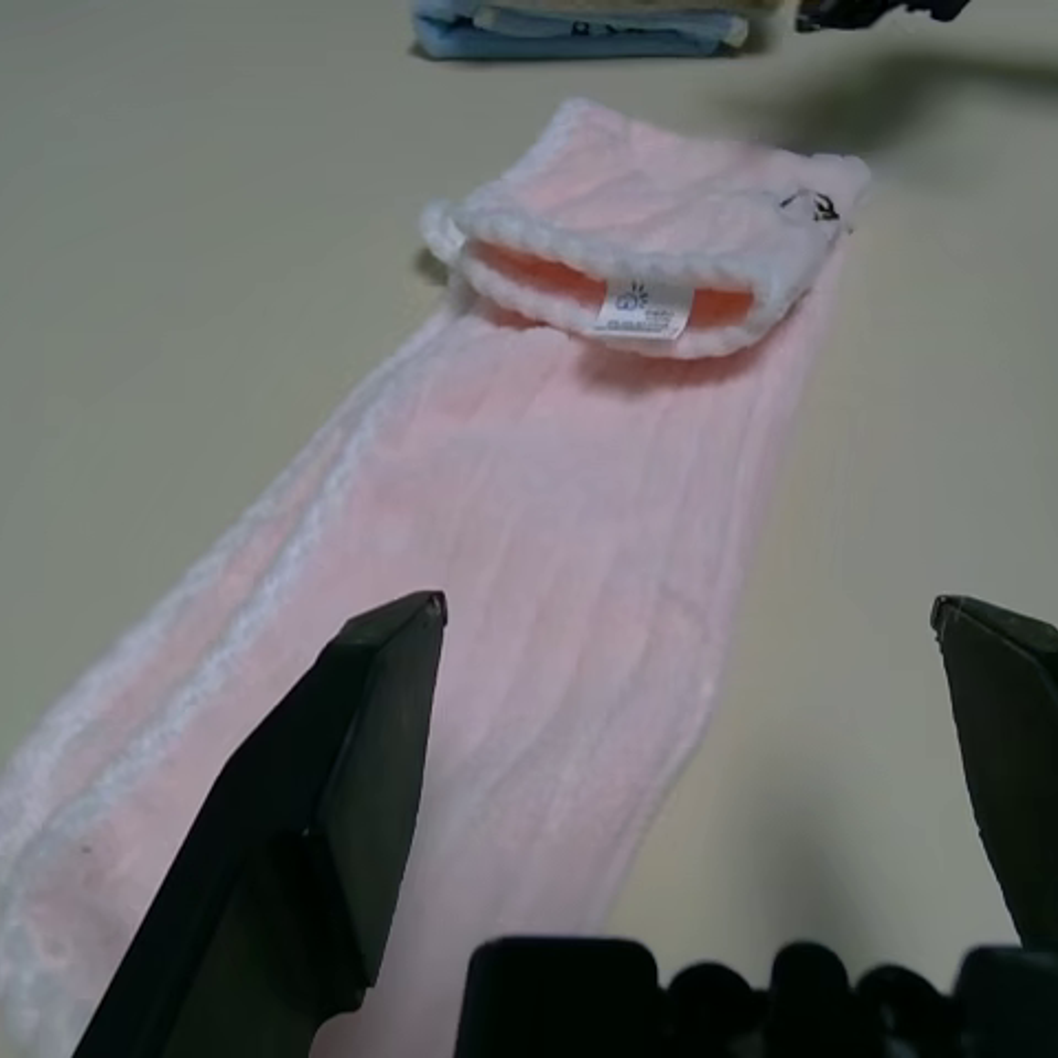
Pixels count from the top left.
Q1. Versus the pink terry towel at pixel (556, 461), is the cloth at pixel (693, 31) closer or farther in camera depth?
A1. Farther

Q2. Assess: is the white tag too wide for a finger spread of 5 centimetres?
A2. No

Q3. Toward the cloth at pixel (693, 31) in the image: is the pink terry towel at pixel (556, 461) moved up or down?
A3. Up

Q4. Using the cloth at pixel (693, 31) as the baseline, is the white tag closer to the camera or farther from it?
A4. Closer

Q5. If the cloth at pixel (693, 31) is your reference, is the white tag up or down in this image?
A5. Down

